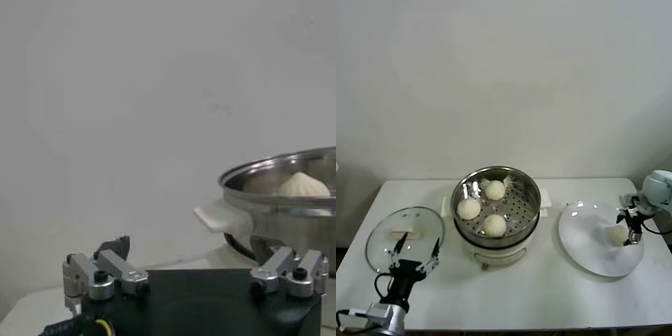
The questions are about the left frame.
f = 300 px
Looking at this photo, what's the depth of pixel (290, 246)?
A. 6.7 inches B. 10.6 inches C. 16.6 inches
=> B
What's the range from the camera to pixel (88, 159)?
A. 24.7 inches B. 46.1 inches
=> A
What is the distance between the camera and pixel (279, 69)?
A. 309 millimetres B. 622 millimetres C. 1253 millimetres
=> B
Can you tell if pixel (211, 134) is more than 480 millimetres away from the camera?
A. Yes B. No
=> A
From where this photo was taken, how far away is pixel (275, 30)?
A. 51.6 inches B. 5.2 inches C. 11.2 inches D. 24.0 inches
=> D
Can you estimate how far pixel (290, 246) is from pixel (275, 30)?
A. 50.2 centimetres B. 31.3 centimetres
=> A
